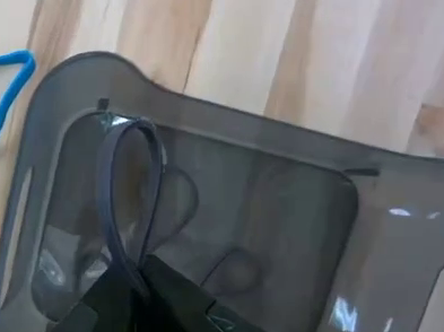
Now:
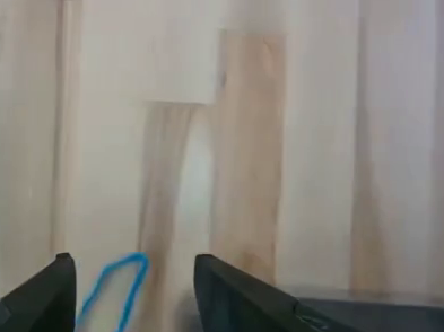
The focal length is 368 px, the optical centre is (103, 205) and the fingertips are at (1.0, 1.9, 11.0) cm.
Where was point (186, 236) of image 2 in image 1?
[89, 39]
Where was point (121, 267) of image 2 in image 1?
[2, 69]
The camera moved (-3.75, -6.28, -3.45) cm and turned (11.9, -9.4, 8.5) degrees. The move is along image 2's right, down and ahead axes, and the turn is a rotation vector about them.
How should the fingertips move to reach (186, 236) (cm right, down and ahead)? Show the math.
In image 1: (89, 39)
Lens distortion: small
Without the rotation = (89, 39) rotated by (-11.9, 9.4, -8.5) degrees = (131, 123)
Shift in y = 123 - 236 = -113 px
Pixels from centre = 123 - 205 = -82 px
Depth = (focal length * move down - pixels from centre * move ahead) / shift = (368 * (-6.28) - (-82) * (-3.45)) / (-113) = (-2311.04 - 282.9) / (-113) = -2593.94 / (-113) = 23.0 cm
Right of the camera = (x - centre x) * depth / focal length = (186 - 103) * 23.0 / 368 = 5.2 cm
Down from the camera = (y - centre y) * depth / focal length = (236 - 205) * 23.0 / 368 = 1.9 cm
From the fingertips = (right, down, depth) - fingertips = (5.2, 1.9, 23.0) - (1.0, 1.9, 11.0) = (4.2, 0.0, 12.0) cm
If I closed now, would that point be between the fingertips? no
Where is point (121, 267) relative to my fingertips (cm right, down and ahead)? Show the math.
In image 1: (2, 69)
Lens distortion: small
Without the rotation = (2, 69) rotated by (-11.9, 9.4, -8.5) degrees = (56, 164)
Shift in y = 164 - 267 = -103 px
Pixels from centre = 164 - 205 = -41 px
Depth = (focal length * move down - pixels from centre * move ahead) / shift = (368 * (-6.28) - (-41) * (-3.45)) / (-103) = (-2311.04 - 141.45) / (-103) = -2452.49 / (-103) = 23.8 cm
Right of the camera = (x - centre x) * depth / focal length = (121 - 103) * 23.8 / 368 = 1.2 cm
Down from the camera = (y - centre y) * depth / focal length = (267 - 205) * 23.8 / 368 = 4.0 cm
From the fingertips = (right, down, depth) - fingertips = (1.2, 4.0, 23.8) - (1.0, 1.9, 11.0) = (0.2, 2.1, 12.8) cm
If I closed now, would that point be between the fingertips? no
